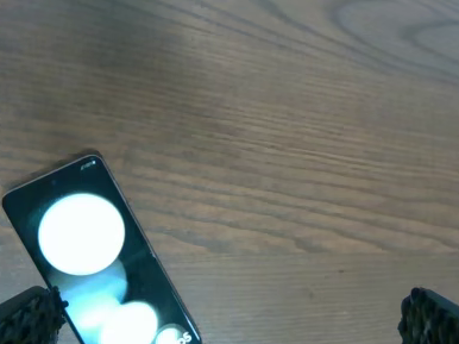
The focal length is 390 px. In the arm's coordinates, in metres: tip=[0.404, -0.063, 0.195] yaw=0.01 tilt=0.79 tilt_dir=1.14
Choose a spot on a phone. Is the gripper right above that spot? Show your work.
Phone: pixel (77, 227)
Going straight down, the gripper lands at: (119, 283)
Offset right in the picture ~ -0.031 m
Offset up in the picture ~ 0.036 m
Picture right, in the arm's axes = (cos(yaw), sin(yaw)) = (cos(0.01), sin(0.01)) = (1.000, 0.010)
Picture up, in the arm's axes = (-sin(yaw), cos(yaw)) = (-0.010, 1.000)
Move = offset right * picture right + offset up * picture up = -0.031 * (1.000, 0.010) + 0.036 * (-0.010, 1.000) = (-0.031, 0.036) m
Goal = tip + move = (0.404, -0.063) + (-0.031, 0.036) = (0.373, -0.027) m
Distance to move = sqrt((-0.031)**2 + 0.036**2) = 0.048 m
Lined up (within 0.02 m)? 0.048 >= 0.02, so no
